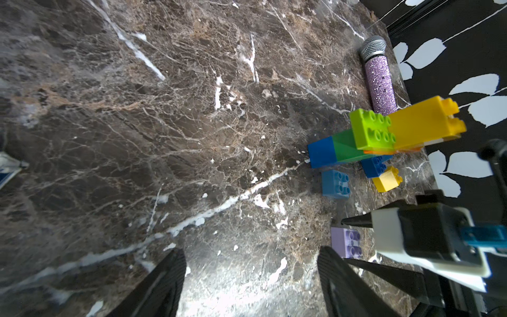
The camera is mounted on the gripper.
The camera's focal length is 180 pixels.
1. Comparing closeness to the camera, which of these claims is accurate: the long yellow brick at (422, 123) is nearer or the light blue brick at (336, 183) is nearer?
the long yellow brick is nearer
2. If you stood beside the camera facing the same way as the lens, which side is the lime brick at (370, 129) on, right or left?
right
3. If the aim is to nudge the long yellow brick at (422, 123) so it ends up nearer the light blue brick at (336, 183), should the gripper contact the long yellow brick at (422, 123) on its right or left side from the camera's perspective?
right
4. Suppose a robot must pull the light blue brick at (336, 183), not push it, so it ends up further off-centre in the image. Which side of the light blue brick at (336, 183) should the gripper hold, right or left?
right
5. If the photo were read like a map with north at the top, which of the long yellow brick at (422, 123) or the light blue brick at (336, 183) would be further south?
the light blue brick
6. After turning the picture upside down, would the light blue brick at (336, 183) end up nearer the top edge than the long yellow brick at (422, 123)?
yes
